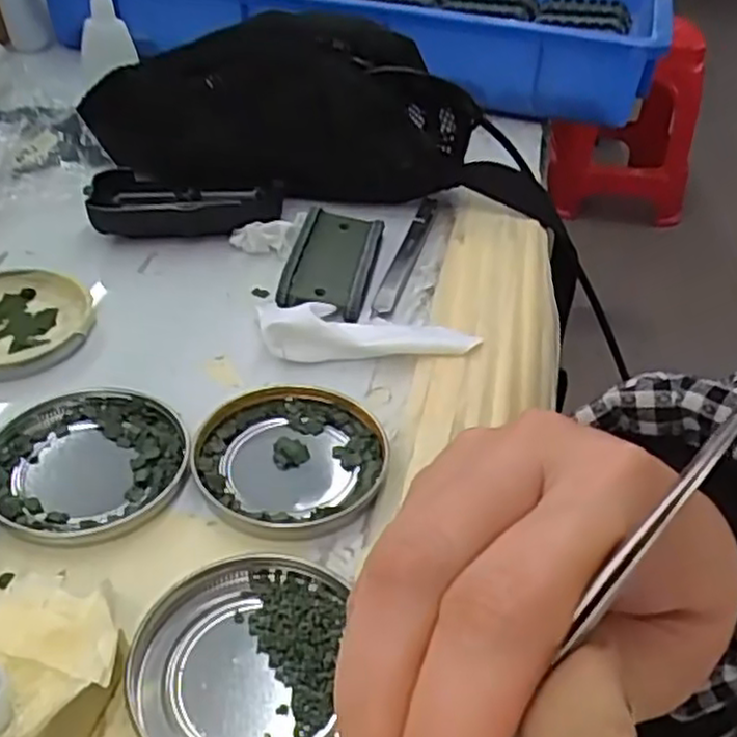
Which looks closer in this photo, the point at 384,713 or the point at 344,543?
the point at 384,713

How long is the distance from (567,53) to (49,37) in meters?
0.465

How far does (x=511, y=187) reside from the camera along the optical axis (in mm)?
500

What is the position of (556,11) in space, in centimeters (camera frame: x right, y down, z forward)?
(20.2, -38.2, 82.1)

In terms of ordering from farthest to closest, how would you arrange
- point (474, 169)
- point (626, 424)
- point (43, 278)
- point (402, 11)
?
point (402, 11) > point (474, 169) > point (43, 278) > point (626, 424)

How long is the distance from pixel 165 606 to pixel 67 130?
373 mm

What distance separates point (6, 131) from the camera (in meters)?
0.517

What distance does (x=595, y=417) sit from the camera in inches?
9.17

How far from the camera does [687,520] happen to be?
0.673 ft

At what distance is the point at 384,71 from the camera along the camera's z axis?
1.498 ft

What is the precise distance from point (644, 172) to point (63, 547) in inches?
90.64

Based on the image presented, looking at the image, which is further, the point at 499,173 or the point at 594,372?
the point at 594,372

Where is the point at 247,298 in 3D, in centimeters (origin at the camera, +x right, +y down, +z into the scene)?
(-6.6, -3.8, 41.8)

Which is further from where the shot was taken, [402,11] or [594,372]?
[594,372]

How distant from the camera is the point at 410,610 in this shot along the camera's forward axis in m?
0.130

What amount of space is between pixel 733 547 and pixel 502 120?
0.499 metres

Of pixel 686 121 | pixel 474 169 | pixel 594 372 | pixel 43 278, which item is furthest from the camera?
pixel 686 121

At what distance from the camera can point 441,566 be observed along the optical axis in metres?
0.133

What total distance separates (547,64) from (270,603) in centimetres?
47.4

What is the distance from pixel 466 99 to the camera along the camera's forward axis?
0.491 m

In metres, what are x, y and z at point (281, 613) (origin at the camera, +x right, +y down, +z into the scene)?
(-0.030, 0.084, 0.264)

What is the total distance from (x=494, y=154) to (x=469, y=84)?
0.424ft

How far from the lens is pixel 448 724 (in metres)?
0.120
